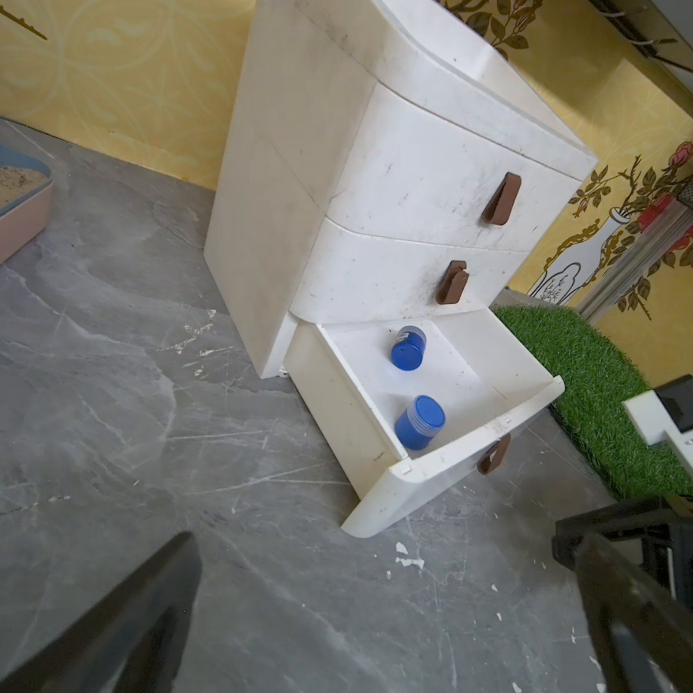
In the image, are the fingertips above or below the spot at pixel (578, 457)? below
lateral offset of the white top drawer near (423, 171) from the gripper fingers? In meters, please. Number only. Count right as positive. 0.025
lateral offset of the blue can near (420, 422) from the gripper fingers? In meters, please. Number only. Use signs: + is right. 0.032
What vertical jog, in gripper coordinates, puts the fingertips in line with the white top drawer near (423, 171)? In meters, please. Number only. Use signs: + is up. 0.065
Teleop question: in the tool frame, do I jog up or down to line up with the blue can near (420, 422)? down
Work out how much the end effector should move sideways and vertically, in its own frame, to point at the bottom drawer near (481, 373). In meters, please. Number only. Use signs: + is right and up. (0.122, -0.167)
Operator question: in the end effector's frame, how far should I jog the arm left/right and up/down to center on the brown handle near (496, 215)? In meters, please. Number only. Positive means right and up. (0.088, 0.031)
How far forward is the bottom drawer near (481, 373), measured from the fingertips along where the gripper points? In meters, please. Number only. 0.345
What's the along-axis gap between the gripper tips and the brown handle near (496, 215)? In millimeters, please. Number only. 244
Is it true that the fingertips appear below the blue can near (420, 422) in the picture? yes
